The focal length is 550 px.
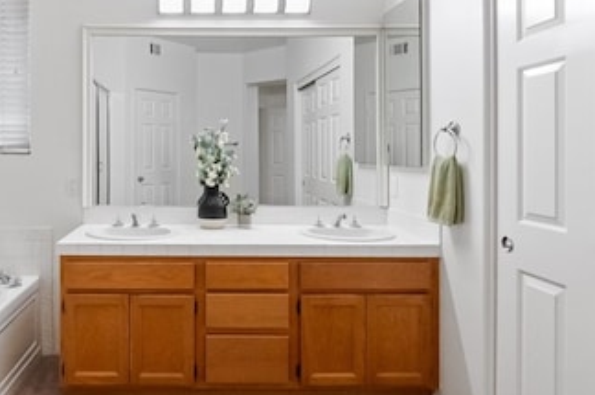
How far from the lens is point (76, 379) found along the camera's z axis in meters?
2.51

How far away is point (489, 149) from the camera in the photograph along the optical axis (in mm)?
2360

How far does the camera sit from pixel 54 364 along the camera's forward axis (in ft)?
9.73

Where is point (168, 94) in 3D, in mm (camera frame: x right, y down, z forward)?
(-757, -600, 3067)

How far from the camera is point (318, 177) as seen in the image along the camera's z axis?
3277 mm

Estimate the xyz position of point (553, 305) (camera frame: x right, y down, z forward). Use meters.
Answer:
(0.83, 0.35, 2.09)

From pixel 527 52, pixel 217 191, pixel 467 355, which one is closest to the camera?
pixel 527 52

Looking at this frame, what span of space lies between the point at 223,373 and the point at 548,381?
51.9 inches

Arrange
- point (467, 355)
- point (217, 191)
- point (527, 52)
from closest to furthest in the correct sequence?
point (527, 52) < point (467, 355) < point (217, 191)

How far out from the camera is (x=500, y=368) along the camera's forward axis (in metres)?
2.40

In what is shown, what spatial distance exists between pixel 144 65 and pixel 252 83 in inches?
25.3

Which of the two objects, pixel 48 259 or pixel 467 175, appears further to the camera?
pixel 48 259

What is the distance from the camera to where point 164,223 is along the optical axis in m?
3.14

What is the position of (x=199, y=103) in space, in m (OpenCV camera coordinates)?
(-0.58, -0.54, 3.09)

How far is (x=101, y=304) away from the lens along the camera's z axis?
252 centimetres

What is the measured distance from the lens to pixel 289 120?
3175mm

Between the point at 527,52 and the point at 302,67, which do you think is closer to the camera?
the point at 527,52

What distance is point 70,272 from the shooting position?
248 centimetres

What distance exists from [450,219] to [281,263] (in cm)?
77

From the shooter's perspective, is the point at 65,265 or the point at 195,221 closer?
the point at 65,265

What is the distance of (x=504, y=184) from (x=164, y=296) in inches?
60.2

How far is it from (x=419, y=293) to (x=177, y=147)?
1.48 m

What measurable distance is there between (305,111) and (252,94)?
1.06ft
